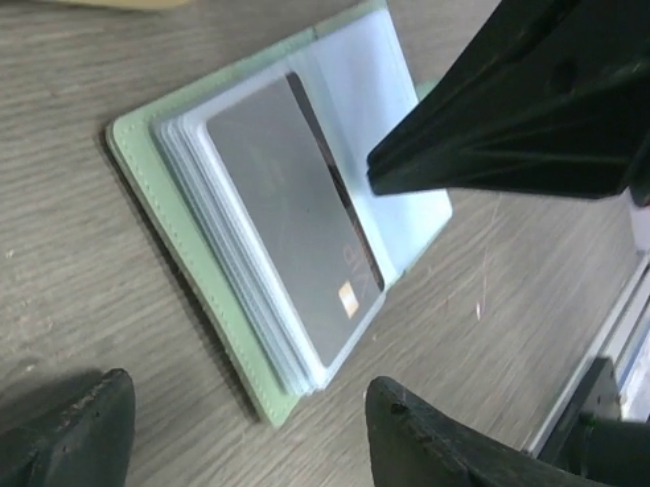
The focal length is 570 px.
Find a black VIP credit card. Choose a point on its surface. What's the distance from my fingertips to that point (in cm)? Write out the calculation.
Where the fingertips would meet: pixel (248, 389), depth ≈ 14.9 cm
Black VIP credit card: pixel (267, 135), depth ≈ 17.6 cm
Ahead = object depth − fingertip depth = 17.6 − 14.9 = 2.7 cm
Right of the fingertips ≈ 0.6 cm
Down from the fingertips ≈ -7.5 cm
Straight-line distance = √(ahead² + right² + down²) = √(2.7² + 0.6² + (-7.5)²) = 8.0 cm
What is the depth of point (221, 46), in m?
0.182
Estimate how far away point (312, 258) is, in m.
0.186
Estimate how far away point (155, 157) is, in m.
0.156
